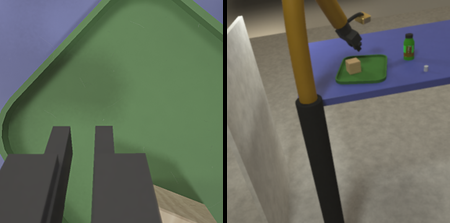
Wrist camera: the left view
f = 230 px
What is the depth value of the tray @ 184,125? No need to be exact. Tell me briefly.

Its depth is about 170 millimeters.

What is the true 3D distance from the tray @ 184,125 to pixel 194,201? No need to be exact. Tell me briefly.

approx 54 millimeters

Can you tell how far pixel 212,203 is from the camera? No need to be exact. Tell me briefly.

About 164 millimeters from the camera.

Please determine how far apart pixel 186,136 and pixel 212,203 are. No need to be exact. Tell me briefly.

Straight line: 49 millimeters.

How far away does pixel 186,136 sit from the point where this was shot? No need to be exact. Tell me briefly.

Close to 169 millimeters.

